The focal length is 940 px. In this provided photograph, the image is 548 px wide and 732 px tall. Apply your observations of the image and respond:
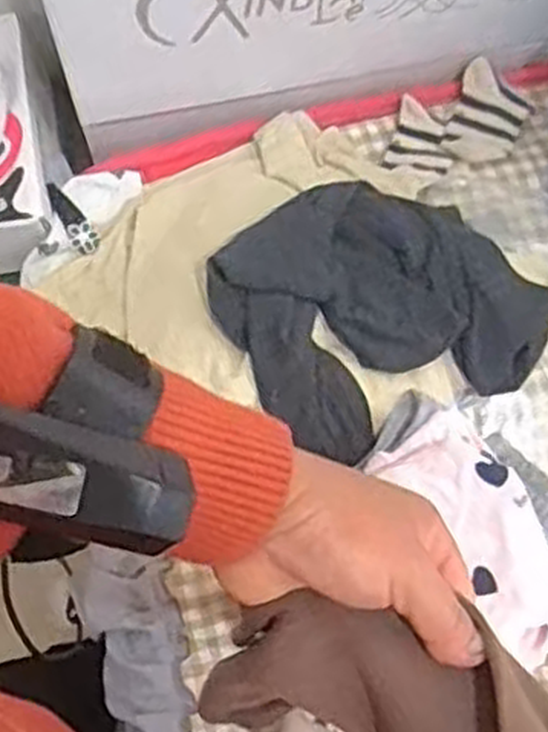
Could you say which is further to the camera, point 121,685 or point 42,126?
point 42,126

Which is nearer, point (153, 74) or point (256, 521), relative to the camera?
point (256, 521)

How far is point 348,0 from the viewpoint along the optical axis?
79.5 cm

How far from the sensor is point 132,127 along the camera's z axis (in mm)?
880

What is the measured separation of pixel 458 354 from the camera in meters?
0.76

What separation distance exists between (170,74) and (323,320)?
0.864ft

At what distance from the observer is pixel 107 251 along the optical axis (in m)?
0.83

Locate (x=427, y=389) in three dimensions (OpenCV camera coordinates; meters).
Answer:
(0.123, 0.019, 0.754)

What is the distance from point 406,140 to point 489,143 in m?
0.08

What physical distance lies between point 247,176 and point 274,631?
0.54 m

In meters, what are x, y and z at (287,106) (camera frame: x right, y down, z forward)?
(0.012, -0.245, 0.888)

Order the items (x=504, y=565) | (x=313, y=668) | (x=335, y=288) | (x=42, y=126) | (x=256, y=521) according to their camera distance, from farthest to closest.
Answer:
(x=42, y=126), (x=335, y=288), (x=504, y=565), (x=313, y=668), (x=256, y=521)

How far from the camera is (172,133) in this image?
0.89 metres

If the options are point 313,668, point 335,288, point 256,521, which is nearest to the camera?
point 256,521

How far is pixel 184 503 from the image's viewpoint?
0.28 m

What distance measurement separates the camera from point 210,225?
0.83m

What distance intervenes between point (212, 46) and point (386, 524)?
1.885ft

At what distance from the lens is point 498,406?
796 mm

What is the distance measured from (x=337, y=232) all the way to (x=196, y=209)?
13.5 centimetres

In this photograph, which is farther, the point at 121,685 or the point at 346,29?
the point at 346,29

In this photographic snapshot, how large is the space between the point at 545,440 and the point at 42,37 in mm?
612

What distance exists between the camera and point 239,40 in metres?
0.81

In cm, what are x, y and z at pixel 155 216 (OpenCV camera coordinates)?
(-10.7, -13.4, 84.0)
